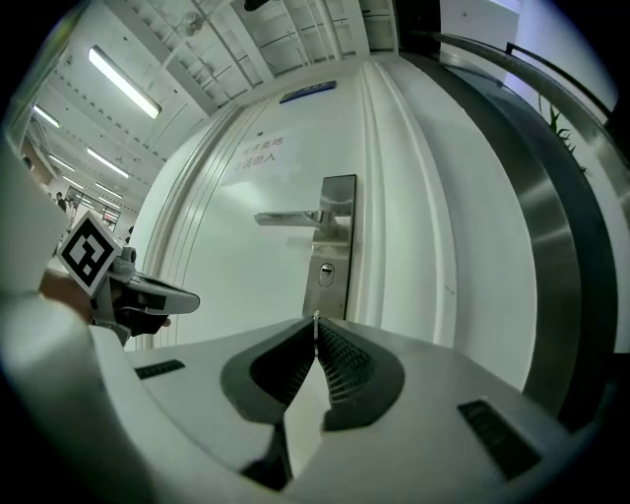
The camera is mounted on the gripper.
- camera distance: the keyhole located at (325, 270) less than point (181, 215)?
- yes
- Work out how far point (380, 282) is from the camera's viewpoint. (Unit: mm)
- That's 191 millimeters.
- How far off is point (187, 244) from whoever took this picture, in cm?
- About 43.0 centimeters from the camera.
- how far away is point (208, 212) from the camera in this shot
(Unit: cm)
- The camera is 43.9 centimeters from point (208, 212).
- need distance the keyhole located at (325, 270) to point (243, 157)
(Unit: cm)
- Best guess: 52.6 centimeters.
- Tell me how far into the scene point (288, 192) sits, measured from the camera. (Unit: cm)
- It's roughly 33.6 centimeters from the lens.
